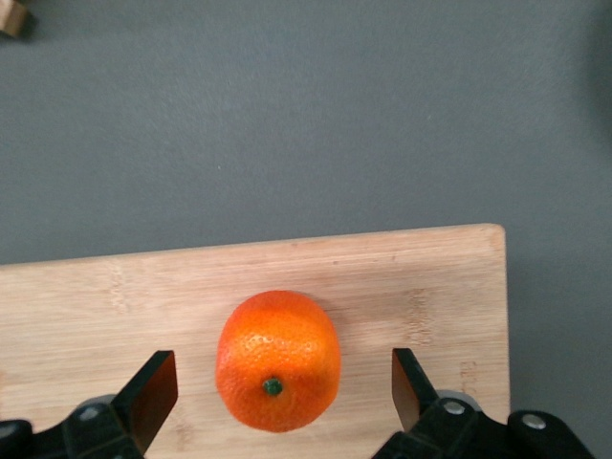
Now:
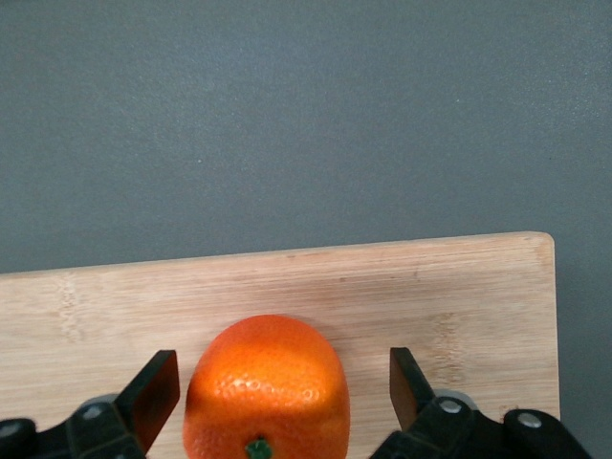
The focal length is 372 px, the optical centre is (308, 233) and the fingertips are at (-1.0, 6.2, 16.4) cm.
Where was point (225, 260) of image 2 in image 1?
[241, 248]
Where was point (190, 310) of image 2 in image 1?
[214, 287]
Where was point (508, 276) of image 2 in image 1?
[467, 260]
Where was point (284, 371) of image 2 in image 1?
[291, 329]
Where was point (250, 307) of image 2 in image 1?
[262, 285]
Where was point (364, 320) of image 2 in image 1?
[353, 295]
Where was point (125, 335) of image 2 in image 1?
[162, 307]
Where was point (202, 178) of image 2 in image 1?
[221, 181]
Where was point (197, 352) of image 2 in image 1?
[220, 321]
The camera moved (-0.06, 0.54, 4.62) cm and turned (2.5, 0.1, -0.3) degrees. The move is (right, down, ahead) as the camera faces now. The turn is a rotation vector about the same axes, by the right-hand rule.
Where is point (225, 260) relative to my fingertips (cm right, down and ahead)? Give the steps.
Match in image 1: (241, 248)
Lens distortion: small
Without the rotation = (241, 248) rotated by (-2.5, -0.1, 0.3) degrees = (240, 264)
Parallax in x = 240 - 225 = 15 px
Pixels from centre = 240 - 308 = -68 px
Depth = (focal length · move right - pixels from centre · move ahead) / parallax = (372 · (-0.06) - (-68) · 4.62) / 15 = (-22.32 - (-314.16)) / 15 = 291.84 / 15 = 19.5 cm
Right of the camera = (x - centre x) · depth / focal length = (225 - 308) · 19.5 / 372 = -4.4 cm
Down from the camera = (y - centre y) · depth / focal length = (260 - 233) · 19.5 / 372 = 1.4 cm
Offset = (right, down, depth) - fingertips = (-4.4, 1.4, 19.5) - (-1.0, 6.2, 16.4) = (-3.4, -4.8, 3.1) cm
Would the fingertips close on that exact spot? no
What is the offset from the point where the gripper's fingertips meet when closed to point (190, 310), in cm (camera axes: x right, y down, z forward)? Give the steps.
Match in image 1: (214, 287)
Lens distortion: small
Without the rotation = (214, 287) rotated by (-2.5, -0.1, 0.3) degrees = (212, 303)
Parallax in x = 212 - 190 = 22 px
Pixels from centre = 212 - 308 = -96 px
Depth = (focal length · move right - pixels from centre · move ahead) / parallax = (372 · (-0.06) - (-96) · 4.62) / 22 = (-22.32 - (-443.52)) / 22 = 421.2 / 22 = 19.1 cm
Right of the camera = (x - centre x) · depth / focal length = (190 - 308) · 19.1 / 372 = -6.1 cm
Down from the camera = (y - centre y) · depth / focal length = (310 - 233) · 19.1 / 372 = 4.0 cm
Offset = (right, down, depth) - fingertips = (-6.1, 4.0, 19.1) - (-1.0, 6.2, 16.4) = (-5.1, -2.2, 2.7) cm
Would the fingertips close on that exact spot? no
